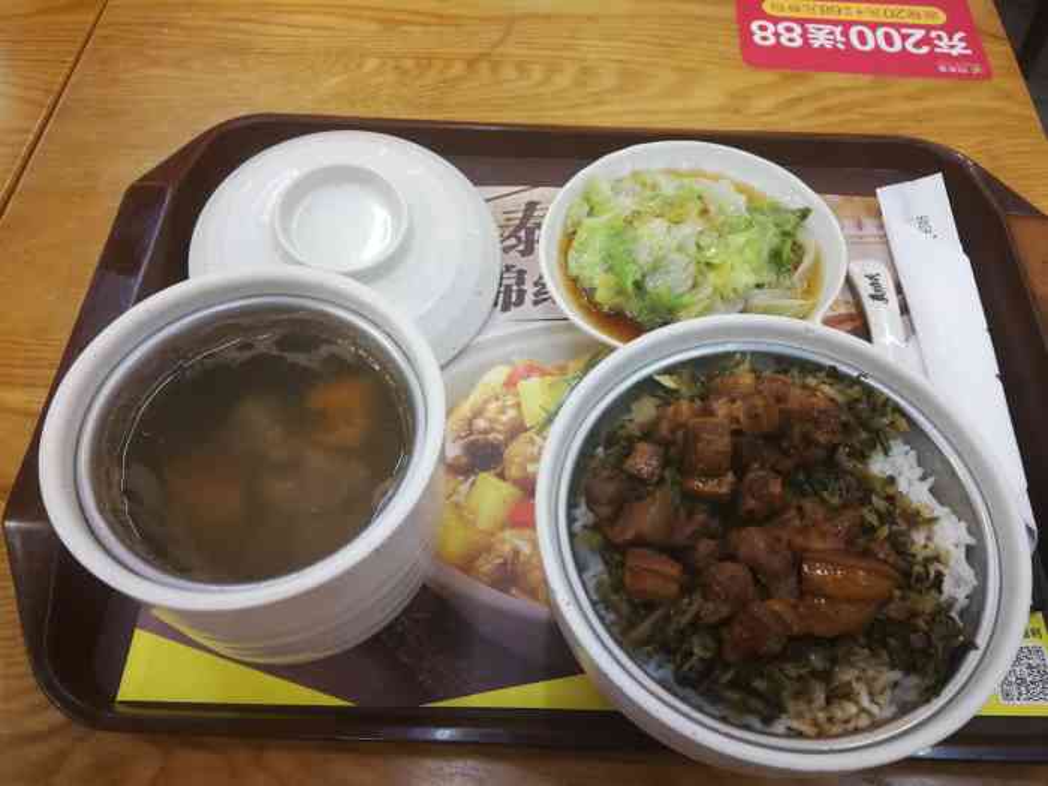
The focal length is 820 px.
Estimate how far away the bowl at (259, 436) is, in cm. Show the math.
Edge pixels: (38, 466), (441, 466)
Actual span ≈ 15.0 cm
Span in the image = 441 − 38 = 403 px
Distance = focal length × actual span ÷ span in the image = 820 × 15.0 ÷ 403 = 30.5 cm
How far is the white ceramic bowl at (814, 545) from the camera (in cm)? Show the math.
Edge pixels: (538, 545), (1032, 545)
Actual span ≈ 18.5 cm
Span in the image = 1032 − 538 = 494 px
Distance = focal length × actual span ÷ span in the image = 820 × 18.5 ÷ 494 = 30.7 cm
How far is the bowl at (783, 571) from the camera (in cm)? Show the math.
Edge pixels: (538, 543), (1032, 543)
Actual span ≈ 18.5 cm
Span in the image = 1032 − 538 = 494 px
Distance = focal length × actual span ÷ span in the image = 820 × 18.5 ÷ 494 = 30.7 cm
